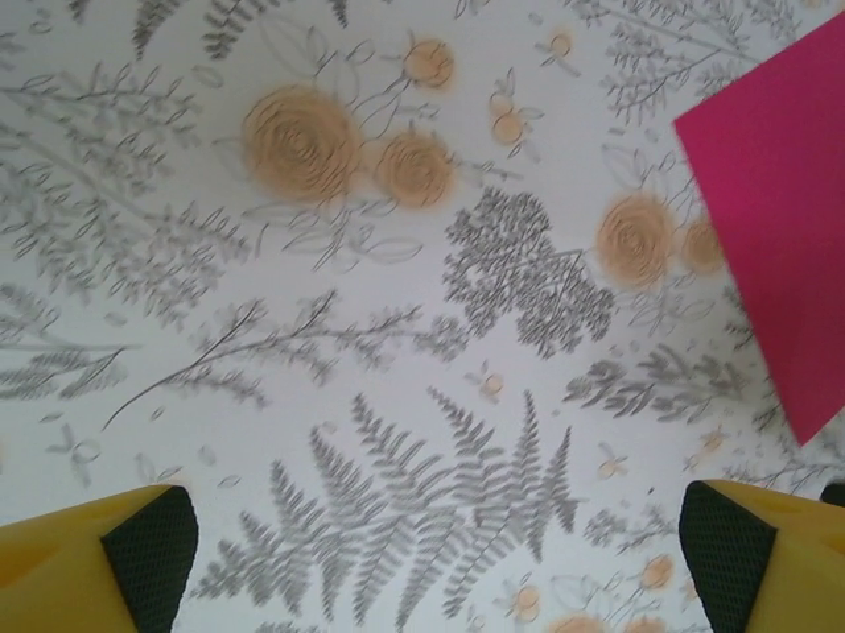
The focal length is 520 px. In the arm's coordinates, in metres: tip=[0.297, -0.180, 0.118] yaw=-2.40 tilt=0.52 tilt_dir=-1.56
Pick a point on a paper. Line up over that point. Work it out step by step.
Paper: at (763, 144)
Where the gripper would land: (334, 393)
Gap right in the picture ≈ 0.211 m
Gap up in the picture ≈ 0.105 m
Picture right, in the arm's axes = (cos(yaw), sin(yaw)) = (cos(-2.40), sin(-2.40)) = (-0.737, -0.675)
Picture up, in the arm's axes = (-sin(yaw), cos(yaw)) = (0.675, -0.737)
Move = gap right * picture right + gap up * picture up = 0.211 * (-0.737, -0.675) + 0.105 * (0.675, -0.737) = (-0.085, -0.220) m
New position = tip + move = (0.297, -0.180) + (-0.085, -0.220) = (0.212, -0.400) m
Distance to move = sqrt((-0.085)^2 + (-0.220)^2) = 0.236 m
Lined up before the move (within 0.02 m)? 0.236 >= 0.02, so no
